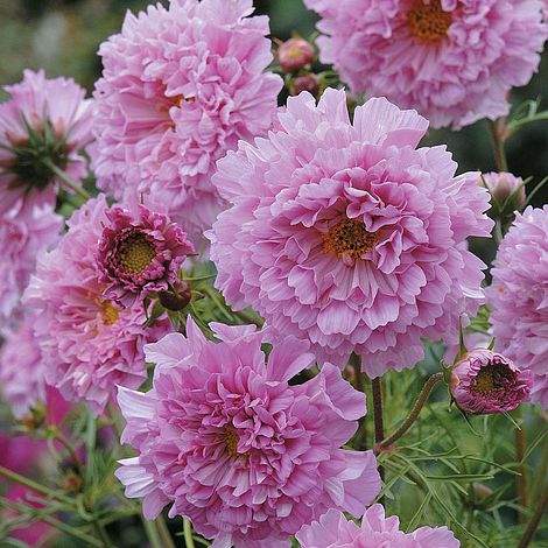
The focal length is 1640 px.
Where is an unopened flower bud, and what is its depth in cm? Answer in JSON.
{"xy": [489, 383], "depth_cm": 41.6}
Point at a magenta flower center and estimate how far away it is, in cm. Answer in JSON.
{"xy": [349, 239], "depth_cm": 43.4}
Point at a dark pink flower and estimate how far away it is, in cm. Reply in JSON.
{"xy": [140, 253], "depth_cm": 43.3}
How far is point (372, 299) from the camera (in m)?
0.420
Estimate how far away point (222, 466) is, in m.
0.422
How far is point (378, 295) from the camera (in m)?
0.423
